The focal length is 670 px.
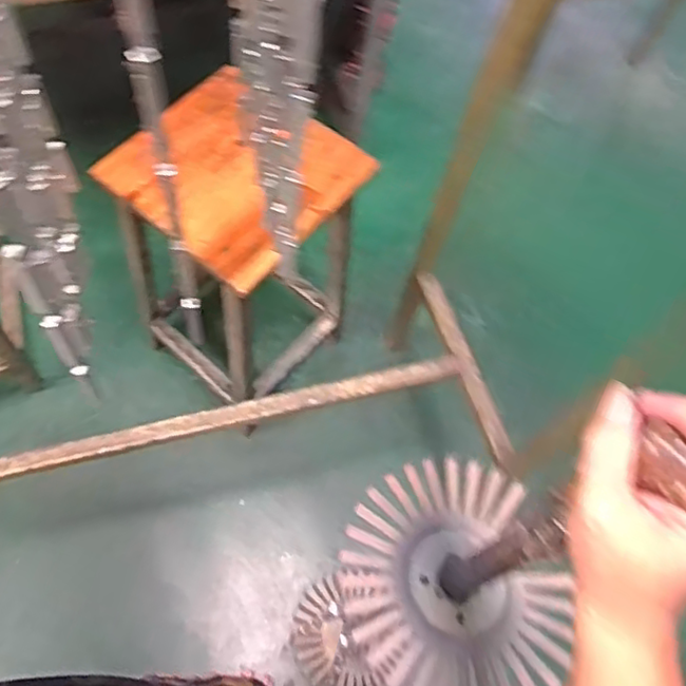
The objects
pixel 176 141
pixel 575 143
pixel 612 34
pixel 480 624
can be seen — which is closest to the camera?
pixel 480 624

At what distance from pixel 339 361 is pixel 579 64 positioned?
1044 mm

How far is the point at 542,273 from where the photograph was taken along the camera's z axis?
5.300 ft

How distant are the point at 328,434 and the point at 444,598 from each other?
0.77 metres

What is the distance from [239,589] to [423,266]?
702mm

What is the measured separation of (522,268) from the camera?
1.64 meters

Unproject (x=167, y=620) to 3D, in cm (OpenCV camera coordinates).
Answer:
(-33.4, 50.3, 130.5)

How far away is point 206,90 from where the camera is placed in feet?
3.25

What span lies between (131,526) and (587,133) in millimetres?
1580

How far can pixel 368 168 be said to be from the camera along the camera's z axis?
3.168 ft

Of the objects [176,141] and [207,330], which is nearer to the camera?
[176,141]

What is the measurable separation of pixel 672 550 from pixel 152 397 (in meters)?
1.26

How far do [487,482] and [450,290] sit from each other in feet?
3.54

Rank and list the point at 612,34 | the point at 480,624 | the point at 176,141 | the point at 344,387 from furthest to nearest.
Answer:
the point at 612,34, the point at 344,387, the point at 176,141, the point at 480,624

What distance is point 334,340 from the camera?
1.61 m

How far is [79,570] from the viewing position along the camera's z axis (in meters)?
1.25

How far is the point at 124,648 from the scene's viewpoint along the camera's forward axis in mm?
1267

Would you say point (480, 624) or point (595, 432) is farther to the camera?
point (480, 624)

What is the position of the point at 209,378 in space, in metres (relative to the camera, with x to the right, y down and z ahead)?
(-0.280, 0.067, 1.389)

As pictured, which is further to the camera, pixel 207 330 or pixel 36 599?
pixel 207 330

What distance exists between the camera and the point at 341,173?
37.33 inches

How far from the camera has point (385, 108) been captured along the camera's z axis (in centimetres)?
200.2

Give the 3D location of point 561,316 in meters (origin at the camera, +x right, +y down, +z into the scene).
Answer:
(0.475, -0.074, 1.593)
